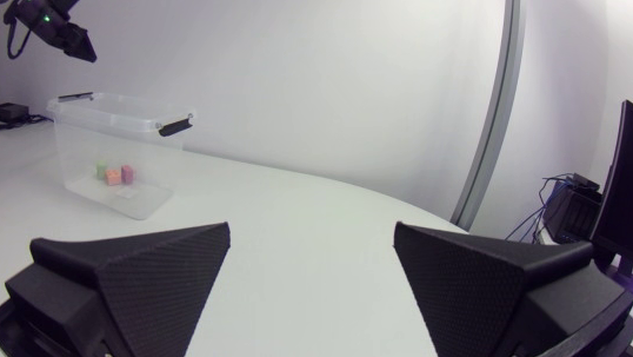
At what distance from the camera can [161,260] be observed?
0.07 m

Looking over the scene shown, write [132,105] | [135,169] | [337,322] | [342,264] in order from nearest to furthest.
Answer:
1. [337,322]
2. [135,169]
3. [342,264]
4. [132,105]

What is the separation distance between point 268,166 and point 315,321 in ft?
1.93

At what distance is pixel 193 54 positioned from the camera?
26.43 inches

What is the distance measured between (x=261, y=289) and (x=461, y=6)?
993mm

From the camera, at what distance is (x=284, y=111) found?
2.519 ft

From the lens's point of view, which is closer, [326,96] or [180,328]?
[180,328]

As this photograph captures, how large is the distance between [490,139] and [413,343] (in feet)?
1.89

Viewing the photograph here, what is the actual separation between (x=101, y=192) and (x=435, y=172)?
981 millimetres

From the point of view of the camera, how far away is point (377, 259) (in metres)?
0.46

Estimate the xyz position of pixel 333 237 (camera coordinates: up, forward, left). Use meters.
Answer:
(-0.113, 0.505, -0.033)

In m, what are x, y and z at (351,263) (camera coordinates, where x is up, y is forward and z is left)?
(-0.144, 0.436, -0.058)

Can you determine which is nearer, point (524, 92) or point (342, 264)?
point (342, 264)

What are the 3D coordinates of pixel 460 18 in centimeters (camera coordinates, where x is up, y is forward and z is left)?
(53.7, 69.6, -49.7)

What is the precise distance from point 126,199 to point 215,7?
58.7 centimetres

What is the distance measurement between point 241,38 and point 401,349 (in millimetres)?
799

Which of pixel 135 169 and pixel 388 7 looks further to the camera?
pixel 388 7

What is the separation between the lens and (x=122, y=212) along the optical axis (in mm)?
383

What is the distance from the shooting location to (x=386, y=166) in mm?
870

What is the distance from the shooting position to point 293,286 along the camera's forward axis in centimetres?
35.4

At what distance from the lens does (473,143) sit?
2.870 feet

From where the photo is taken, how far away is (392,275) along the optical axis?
1.389 ft

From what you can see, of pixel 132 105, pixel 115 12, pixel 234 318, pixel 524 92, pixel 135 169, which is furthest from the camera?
pixel 524 92
